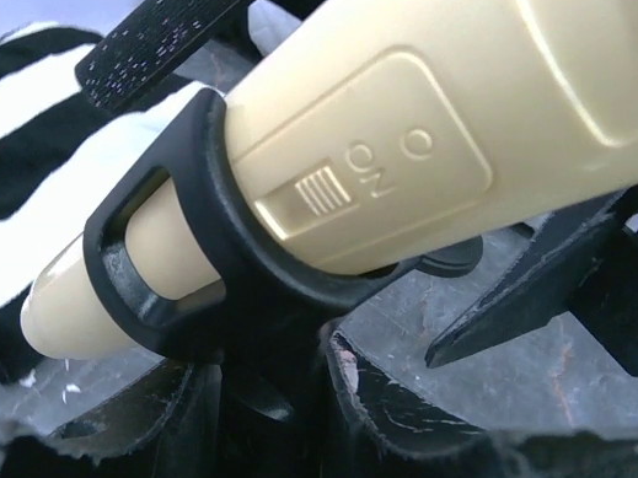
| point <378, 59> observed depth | 0.07 metres |
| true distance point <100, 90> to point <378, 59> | 0.28 metres |
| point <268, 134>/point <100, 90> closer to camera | point <268, 134> |
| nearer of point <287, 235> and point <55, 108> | point <287, 235> |
